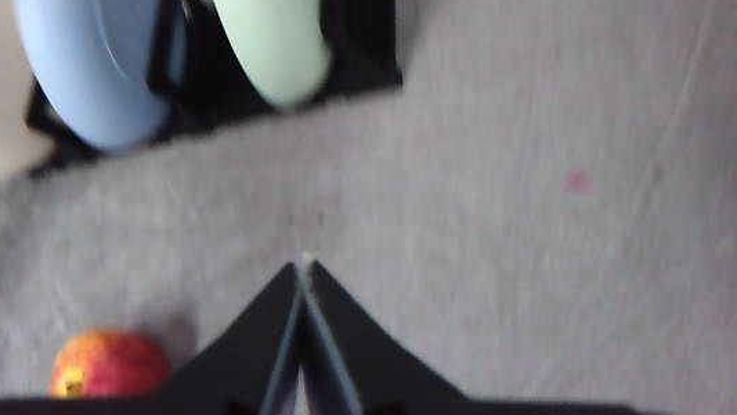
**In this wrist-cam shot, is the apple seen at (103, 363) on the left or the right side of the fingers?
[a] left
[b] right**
[a]

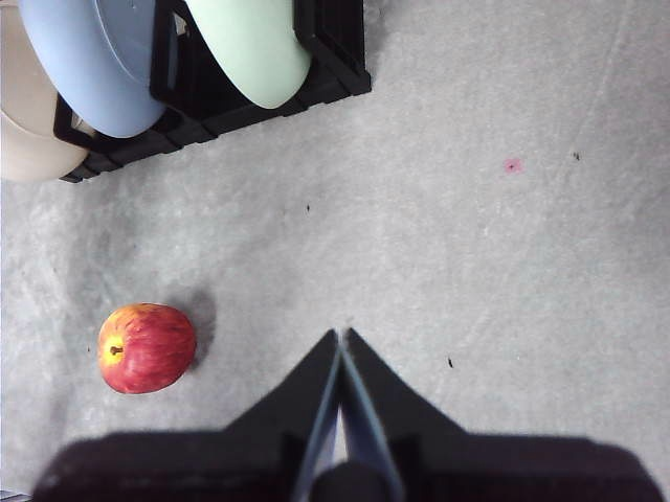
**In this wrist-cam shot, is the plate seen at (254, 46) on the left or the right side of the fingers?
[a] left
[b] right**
[a]

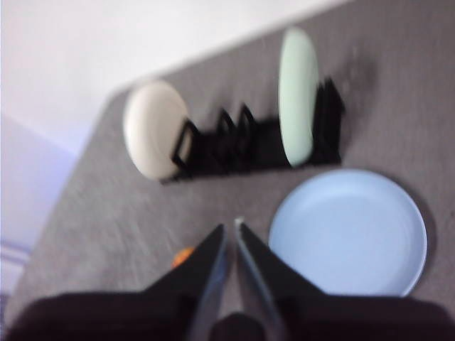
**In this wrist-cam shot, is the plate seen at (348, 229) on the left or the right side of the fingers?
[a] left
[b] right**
[b]

